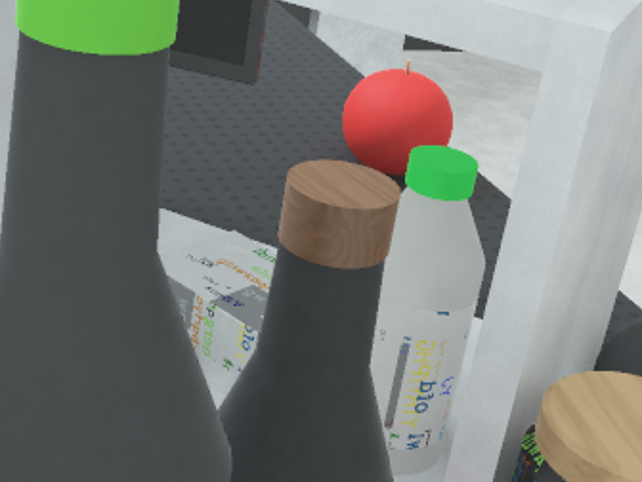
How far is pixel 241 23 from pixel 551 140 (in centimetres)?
44.9

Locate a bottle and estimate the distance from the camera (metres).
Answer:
[62,423], 0.238 metres

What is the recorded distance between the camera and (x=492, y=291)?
1.255ft

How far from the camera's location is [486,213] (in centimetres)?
89.1

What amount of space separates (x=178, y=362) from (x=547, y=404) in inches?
7.28

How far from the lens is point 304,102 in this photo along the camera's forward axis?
3.423 ft

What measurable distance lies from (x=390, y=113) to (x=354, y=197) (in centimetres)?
58.0

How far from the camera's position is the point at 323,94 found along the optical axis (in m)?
1.068

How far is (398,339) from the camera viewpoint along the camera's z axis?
534 millimetres

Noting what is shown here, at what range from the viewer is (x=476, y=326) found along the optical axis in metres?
0.704

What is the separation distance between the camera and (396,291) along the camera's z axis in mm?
526

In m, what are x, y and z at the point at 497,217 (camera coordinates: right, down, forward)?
(0.130, -0.018, 0.888)

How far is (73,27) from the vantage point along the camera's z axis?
21.4cm

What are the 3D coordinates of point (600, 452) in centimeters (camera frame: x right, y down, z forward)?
(8.8, 6.6, 38.3)
